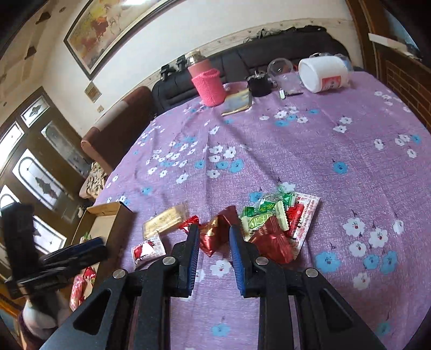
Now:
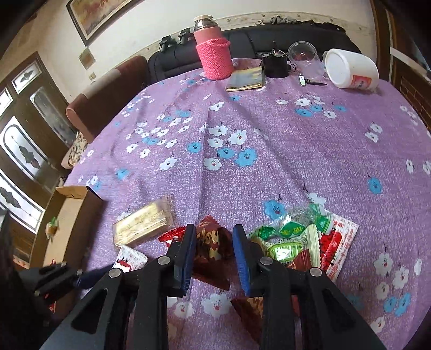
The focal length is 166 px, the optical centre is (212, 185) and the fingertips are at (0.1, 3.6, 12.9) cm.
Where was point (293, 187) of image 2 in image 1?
[267, 179]
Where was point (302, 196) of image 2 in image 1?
[274, 184]
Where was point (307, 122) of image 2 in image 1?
[282, 131]
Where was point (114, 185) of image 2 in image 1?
[141, 200]
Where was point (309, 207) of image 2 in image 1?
[277, 190]
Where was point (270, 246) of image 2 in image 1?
[251, 219]
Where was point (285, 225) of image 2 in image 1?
[261, 204]
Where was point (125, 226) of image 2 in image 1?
[151, 224]
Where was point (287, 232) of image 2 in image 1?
[264, 209]
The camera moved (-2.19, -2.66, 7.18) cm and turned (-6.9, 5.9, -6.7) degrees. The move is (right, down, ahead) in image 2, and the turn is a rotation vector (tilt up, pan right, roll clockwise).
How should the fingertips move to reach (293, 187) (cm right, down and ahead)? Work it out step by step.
Match in image 1: (267, 179)
Lens distortion: too large to triangulate
Estimated depth ≈ 13.9 cm
Right of the camera ≈ 7.4 cm
Down from the camera ≈ 0.2 cm
Offset = (right, down, depth) - fingertips = (7.4, 0.2, 13.9) - (0.1, 3.6, 12.9) = (7.3, -3.4, 1.0) cm
Would closing now pinch that exact spot? no
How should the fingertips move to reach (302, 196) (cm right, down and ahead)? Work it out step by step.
Match in image 1: (274, 184)
Lens distortion: too large to triangulate
Estimated depth ≈ 13.1 cm
Right of the camera ≈ 8.0 cm
Down from the camera ≈ 1.0 cm
Offset = (right, down, depth) - fingertips = (8.0, 1.0, 13.1) - (0.1, 3.6, 12.9) = (7.9, -2.6, 0.2) cm
Would closing now pinch that exact spot? no
